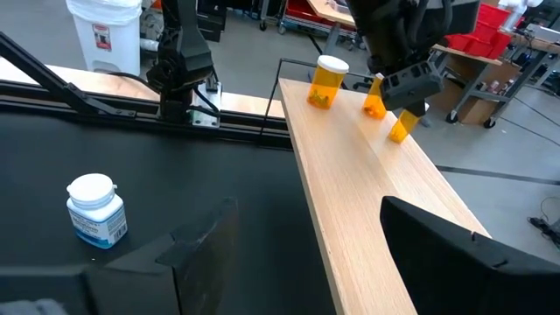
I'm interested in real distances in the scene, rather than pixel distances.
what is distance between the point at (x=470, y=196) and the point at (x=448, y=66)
Around 1613 mm

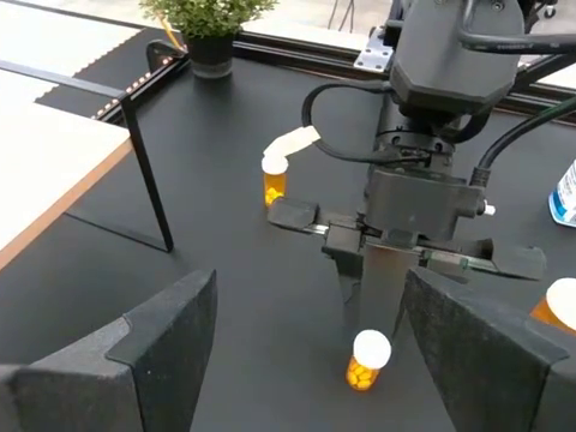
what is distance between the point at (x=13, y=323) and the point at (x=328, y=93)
Around 525 mm

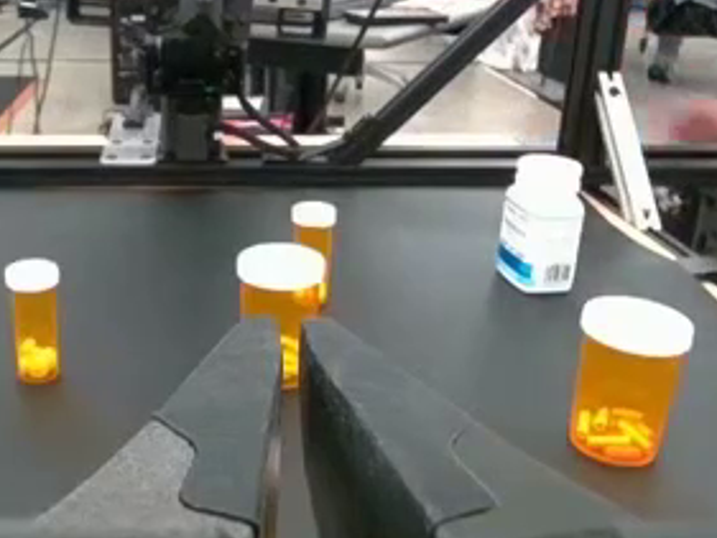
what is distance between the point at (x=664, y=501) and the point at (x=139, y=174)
Around 504 mm

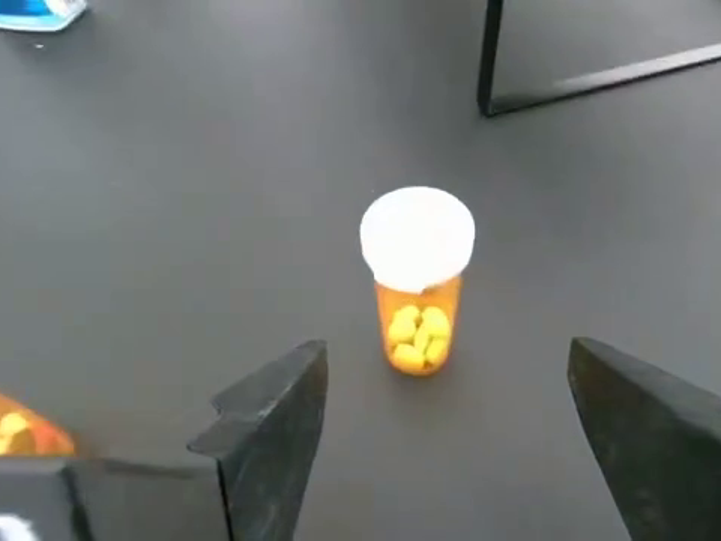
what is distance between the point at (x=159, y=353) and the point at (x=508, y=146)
Around 173 mm

